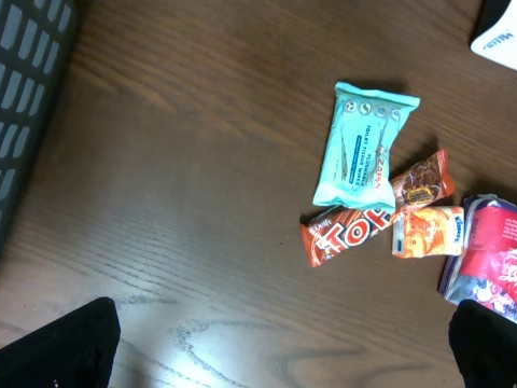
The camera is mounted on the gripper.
[request] What advance is still needed to bring the fingertips level with the orange packet seen at 427,227?
[reply] 9.8 inches
[request] Tell me which way, left or right, the TCP should go for the teal packet seen at 372,111.
[reply] right
[request] How much more must the gripper move forward for its fingers to be level with the teal packet seen at 372,111?
[reply] 10.9 inches
[request] How far apart sideways are the gripper tips and the orange packet seen at 427,227, and in what direction?
[reply] 6.1 inches to the right
